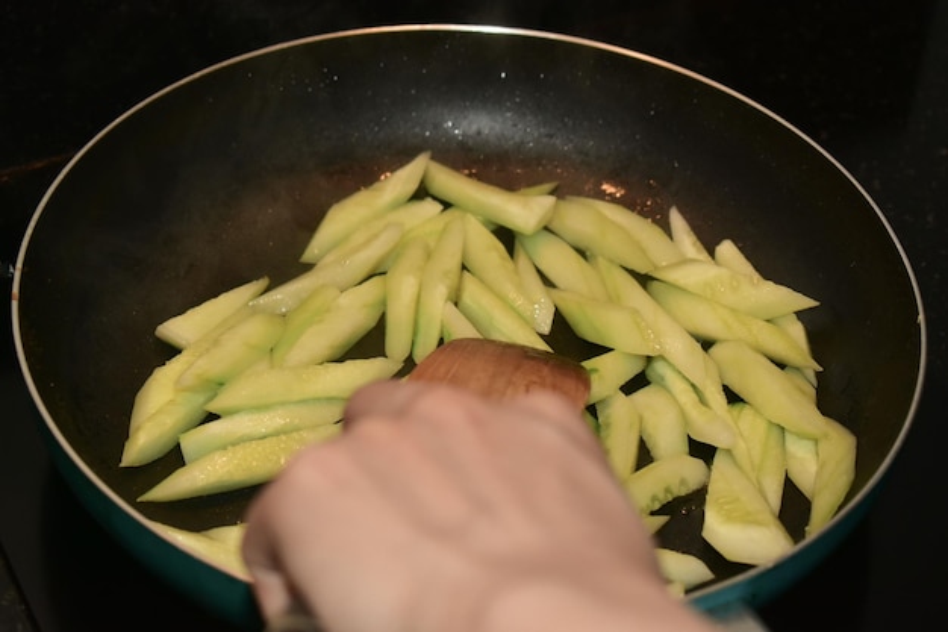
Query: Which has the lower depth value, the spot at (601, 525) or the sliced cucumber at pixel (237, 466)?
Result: the spot at (601, 525)
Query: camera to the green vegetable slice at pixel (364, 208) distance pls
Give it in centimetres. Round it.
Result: roughly 57 centimetres
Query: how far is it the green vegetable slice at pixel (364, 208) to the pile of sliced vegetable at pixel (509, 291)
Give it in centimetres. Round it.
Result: roughly 6 centimetres
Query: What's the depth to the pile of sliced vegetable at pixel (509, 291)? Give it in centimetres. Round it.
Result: roughly 55 centimetres
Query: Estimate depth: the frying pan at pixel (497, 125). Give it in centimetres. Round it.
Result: roughly 61 centimetres
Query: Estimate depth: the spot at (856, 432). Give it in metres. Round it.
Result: roughly 0.51 metres
